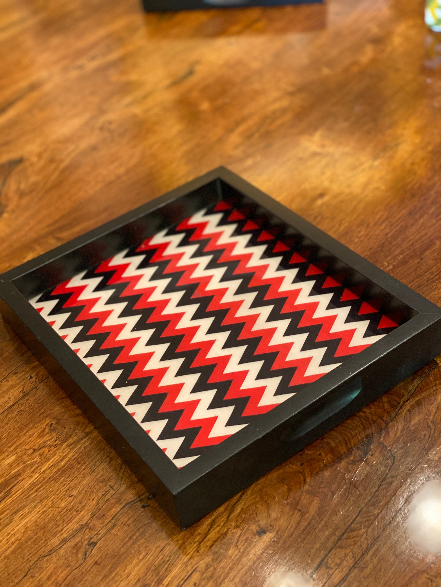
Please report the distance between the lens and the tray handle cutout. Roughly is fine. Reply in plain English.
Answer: The z-distance from the camera to the tray handle cutout is 82 cm.
